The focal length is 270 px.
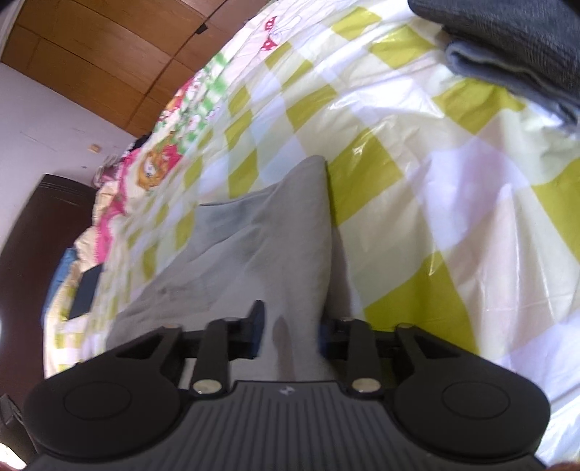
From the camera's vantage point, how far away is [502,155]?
0.099 metres

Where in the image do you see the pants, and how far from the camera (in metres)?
(253, 254), 0.182 metres

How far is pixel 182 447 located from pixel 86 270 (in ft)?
3.847

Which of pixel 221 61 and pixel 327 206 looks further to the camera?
pixel 221 61

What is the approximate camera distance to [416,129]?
0.145 m

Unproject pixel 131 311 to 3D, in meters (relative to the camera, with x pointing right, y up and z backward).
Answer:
(-0.204, -0.090, -0.308)

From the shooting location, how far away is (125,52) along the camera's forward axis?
1.461m

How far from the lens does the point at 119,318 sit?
0.323 meters

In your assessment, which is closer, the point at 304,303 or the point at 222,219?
the point at 304,303

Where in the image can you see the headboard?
(33, 235)

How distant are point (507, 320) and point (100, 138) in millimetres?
2530

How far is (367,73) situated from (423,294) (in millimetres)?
200

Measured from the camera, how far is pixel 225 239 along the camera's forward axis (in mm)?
212

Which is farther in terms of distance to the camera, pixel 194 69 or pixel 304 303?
pixel 194 69

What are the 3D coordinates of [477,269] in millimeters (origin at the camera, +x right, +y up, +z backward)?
(73, -10, -84)

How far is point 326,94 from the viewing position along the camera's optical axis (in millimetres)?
228

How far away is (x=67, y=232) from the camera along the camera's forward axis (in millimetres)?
1115

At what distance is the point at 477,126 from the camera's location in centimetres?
12.0

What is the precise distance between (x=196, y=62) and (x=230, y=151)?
6.564 feet
